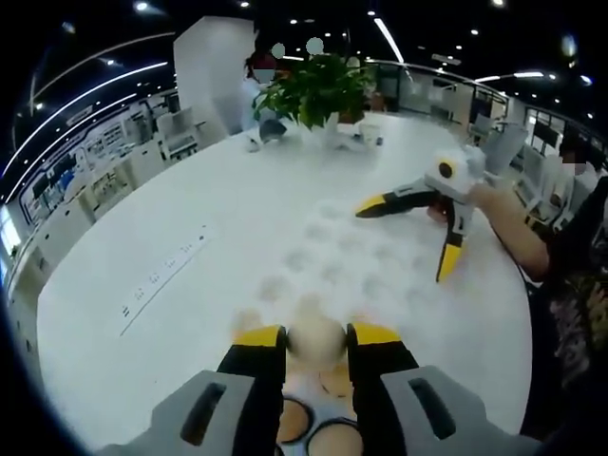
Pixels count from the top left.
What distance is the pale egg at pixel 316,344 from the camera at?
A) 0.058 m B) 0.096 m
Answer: B
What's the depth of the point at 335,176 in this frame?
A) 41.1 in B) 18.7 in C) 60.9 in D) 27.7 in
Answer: B
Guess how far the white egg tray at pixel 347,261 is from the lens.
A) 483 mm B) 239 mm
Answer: B
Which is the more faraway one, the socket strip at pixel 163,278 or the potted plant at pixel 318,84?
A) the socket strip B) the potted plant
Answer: B
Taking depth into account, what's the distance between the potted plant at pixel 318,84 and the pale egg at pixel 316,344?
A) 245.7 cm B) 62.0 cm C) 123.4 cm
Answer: B
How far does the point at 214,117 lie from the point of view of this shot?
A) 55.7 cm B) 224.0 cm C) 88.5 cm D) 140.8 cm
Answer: B
